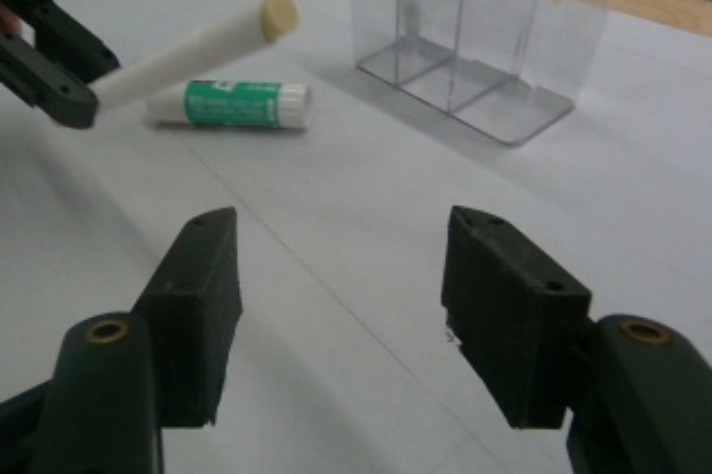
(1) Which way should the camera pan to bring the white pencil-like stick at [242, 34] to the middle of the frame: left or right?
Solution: left
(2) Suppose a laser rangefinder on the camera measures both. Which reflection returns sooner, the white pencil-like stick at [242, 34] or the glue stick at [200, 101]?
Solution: the white pencil-like stick
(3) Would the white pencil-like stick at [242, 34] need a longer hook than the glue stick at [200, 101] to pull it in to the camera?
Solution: no
